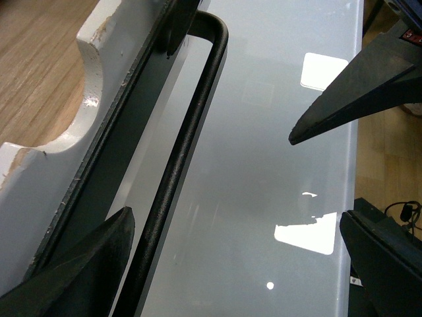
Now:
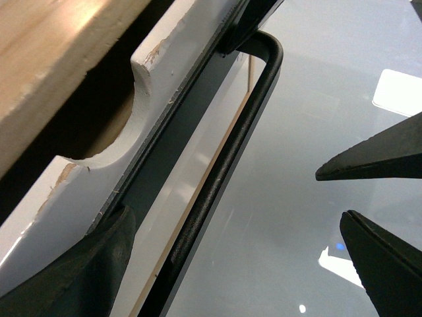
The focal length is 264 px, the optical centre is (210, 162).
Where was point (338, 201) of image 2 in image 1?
[216, 148]
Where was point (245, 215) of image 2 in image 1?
[133, 175]
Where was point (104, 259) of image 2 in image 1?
on the gripper
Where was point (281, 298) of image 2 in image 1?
[170, 240]
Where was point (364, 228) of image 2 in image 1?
on the gripper
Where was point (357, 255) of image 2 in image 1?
on the gripper
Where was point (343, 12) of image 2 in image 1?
out of view
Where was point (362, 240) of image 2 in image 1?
on the gripper
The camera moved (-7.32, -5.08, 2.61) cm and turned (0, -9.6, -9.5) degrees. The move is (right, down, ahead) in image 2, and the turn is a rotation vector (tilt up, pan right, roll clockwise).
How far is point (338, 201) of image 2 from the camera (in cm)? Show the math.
Match in image 1: (216, 148)
Lens distortion: small
Without the rotation = (216, 148) rotated by (0, 9.6, 9.5) degrees = (263, 153)
Shift in x = 263 - 338 = -75 px
Pixels from centre = 263 - 210 = 53 px
Depth = (focal length * move right - pixels from centre * move ahead) / shift = (264 * (-7.32) - 53 * 2.61) / (-75) = (-1932.48 - 138.33) / (-75) = -2070.81 / (-75) = 27.6 cm
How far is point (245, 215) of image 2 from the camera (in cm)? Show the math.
Match in image 1: (133, 175)
Lens distortion: small
Without the rotation = (133, 175) rotated by (0, 9.6, 9.5) degrees = (178, 166)
Shift in x = 178 - 245 = -67 px
Pixels from centre = 178 - 210 = -32 px
Depth = (focal length * move right - pixels from centre * move ahead) / shift = (264 * (-7.32) - (-32) * 2.61) / (-67) = (-1932.48 - (-83.52)) / (-67) = -1848.96 / (-67) = 27.6 cm
